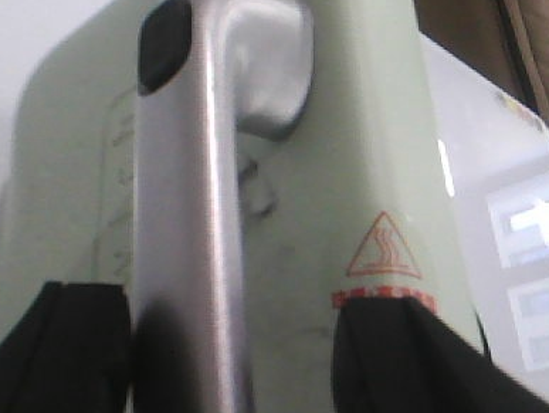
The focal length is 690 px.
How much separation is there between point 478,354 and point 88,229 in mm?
124

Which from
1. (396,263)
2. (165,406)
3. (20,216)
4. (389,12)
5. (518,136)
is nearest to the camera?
(165,406)

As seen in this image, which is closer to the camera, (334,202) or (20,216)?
(334,202)

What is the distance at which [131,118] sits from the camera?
192 millimetres

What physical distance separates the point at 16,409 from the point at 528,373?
0.717 metres

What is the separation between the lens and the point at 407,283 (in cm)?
12.3

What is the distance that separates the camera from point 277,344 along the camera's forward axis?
0.130 meters

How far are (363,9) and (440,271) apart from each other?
0.190 ft

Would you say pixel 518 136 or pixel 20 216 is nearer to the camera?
pixel 20 216

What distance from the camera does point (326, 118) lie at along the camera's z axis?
0.139 meters

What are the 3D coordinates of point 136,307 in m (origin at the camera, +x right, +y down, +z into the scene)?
(-0.022, 0.016, 0.111)

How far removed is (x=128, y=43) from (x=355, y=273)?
0.117 m

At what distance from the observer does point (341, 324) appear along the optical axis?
0.355 ft

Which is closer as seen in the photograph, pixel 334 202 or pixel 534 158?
pixel 334 202

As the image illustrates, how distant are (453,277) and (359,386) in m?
0.047

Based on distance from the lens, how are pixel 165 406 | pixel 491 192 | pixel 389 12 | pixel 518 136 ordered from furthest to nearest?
pixel 518 136
pixel 491 192
pixel 389 12
pixel 165 406

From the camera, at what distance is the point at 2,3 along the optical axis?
0.390m

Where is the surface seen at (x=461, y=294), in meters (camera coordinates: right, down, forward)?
(0.036, 0.017, 0.138)

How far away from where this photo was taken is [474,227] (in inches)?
29.50

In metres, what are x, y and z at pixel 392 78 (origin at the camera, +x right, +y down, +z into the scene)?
(0.025, -0.027, 0.146)

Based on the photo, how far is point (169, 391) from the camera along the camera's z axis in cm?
10.2

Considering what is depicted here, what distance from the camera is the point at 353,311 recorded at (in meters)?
0.108

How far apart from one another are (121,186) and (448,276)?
0.092 meters
